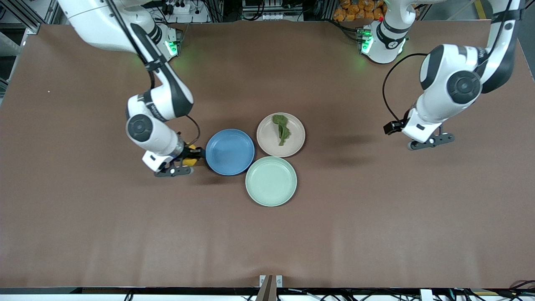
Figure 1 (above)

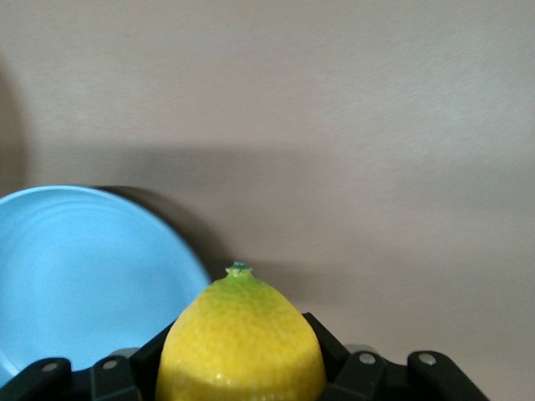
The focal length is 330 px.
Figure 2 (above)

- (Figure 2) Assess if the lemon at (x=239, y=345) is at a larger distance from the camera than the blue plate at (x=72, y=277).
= nope
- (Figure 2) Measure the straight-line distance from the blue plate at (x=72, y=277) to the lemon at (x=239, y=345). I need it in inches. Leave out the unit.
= 7.7
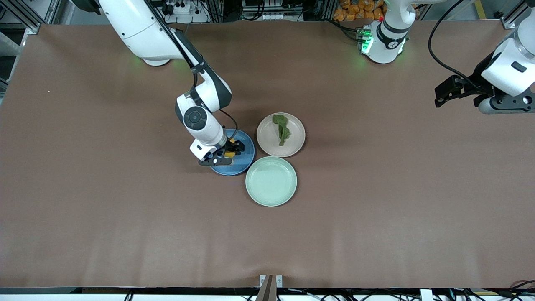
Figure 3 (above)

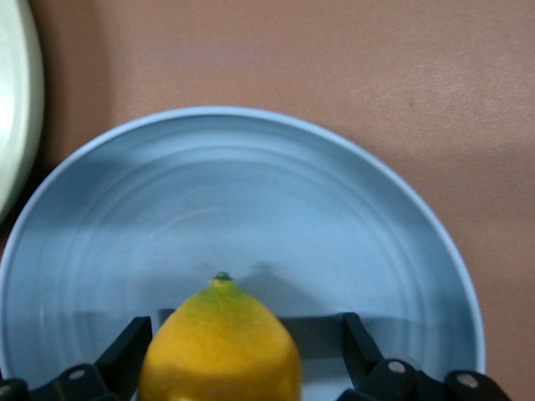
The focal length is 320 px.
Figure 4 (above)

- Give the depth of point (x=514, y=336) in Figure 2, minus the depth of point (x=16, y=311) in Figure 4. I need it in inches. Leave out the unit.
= 3.2
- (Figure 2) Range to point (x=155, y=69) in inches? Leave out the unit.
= 8.3
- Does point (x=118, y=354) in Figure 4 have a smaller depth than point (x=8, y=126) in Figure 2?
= yep
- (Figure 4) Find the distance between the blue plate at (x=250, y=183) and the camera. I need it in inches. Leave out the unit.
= 5.2
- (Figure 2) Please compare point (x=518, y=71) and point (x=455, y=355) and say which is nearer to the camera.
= point (x=518, y=71)
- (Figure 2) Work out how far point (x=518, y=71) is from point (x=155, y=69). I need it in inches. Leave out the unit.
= 8.7
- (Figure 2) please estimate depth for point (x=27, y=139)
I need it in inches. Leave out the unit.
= 9.0
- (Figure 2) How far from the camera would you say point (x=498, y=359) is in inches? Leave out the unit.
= 8.9
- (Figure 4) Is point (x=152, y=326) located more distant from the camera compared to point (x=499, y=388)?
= yep
